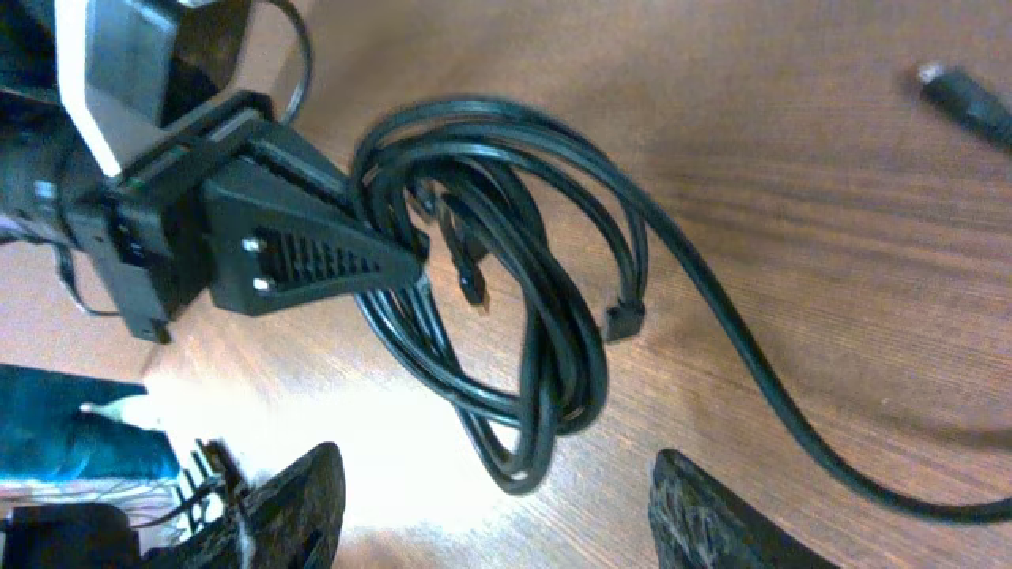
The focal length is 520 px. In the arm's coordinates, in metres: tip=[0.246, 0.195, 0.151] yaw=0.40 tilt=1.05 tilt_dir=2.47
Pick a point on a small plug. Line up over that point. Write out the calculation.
Small plug: pixel (971, 105)
Going straight down, the gripper lands at: (754, 502)
Error right in the image ≈ 0.109 m
Error up in the image ≈ 0.143 m
Image right, in the arm's axes = (cos(yaw), sin(yaw)) = (cos(0.40), sin(0.40)) = (0.921, 0.389)
Image up, in the arm's axes = (-sin(yaw), cos(yaw)) = (-0.389, 0.921)
Move = error right · image right + error up · image up = 0.109 · (0.921, 0.389) + 0.143 · (-0.389, 0.921) = (0.045, 0.174) m
Goal = tip + move = (0.246, 0.195) + (0.045, 0.174) = (0.291, 0.369) m
Distance to move = √(0.045² + 0.174²) = 0.180 m
Lined up to begin with (within 0.02 m)? 0.180 ≥ 0.02, so no
